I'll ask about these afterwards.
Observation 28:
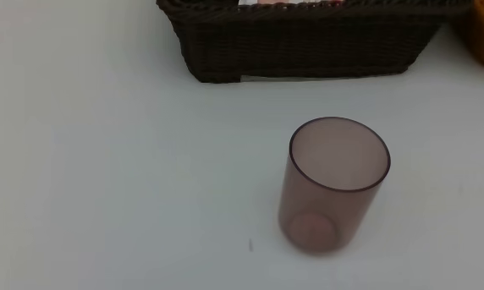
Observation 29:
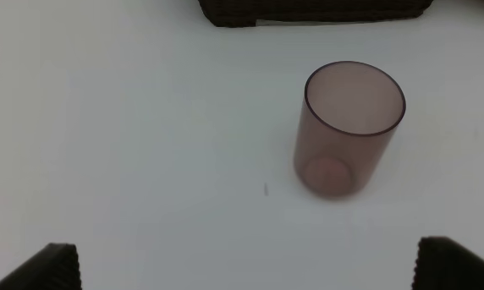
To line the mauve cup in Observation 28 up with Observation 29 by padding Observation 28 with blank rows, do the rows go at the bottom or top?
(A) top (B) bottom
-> B
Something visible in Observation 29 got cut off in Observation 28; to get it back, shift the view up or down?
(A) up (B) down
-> B
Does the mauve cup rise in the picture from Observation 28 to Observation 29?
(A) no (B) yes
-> B
